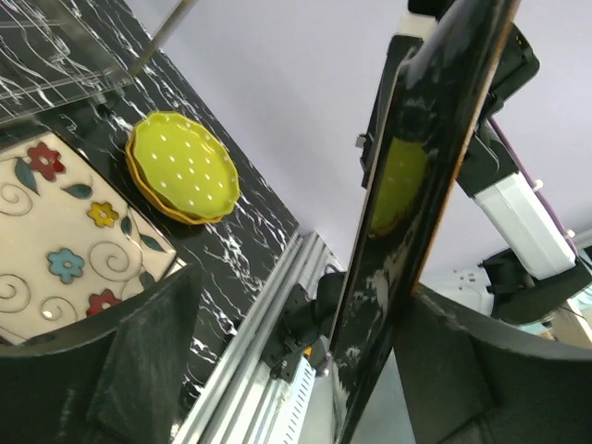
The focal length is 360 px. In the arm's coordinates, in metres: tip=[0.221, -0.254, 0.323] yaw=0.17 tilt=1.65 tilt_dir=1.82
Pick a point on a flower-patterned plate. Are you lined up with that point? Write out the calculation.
Flower-patterned plate: at (80, 252)
Where the gripper would land, going straight down: (292, 272)
Gap right in the picture ≈ -0.032 m
Gap up in the picture ≈ 0.159 m
Picture right, in the arm's axes = (cos(yaw), sin(yaw)) = (cos(0.17), sin(0.17)) = (0.986, 0.169)
Picture up, in the arm's axes = (-sin(yaw), cos(yaw)) = (-0.169, 0.986)
Move = gap right × picture right + gap up × picture up = -0.032 × (0.986, 0.169) + 0.159 × (-0.169, 0.986) = (-0.058, 0.151) m
Target = tip + move = (0.221, -0.254) + (-0.058, 0.151) = (0.163, -0.103) m
Length of the move = √((-0.058)² + 0.151²) = 0.162 m
Lined up (within 0.02 m)? 0.162 ≥ 0.02, so no
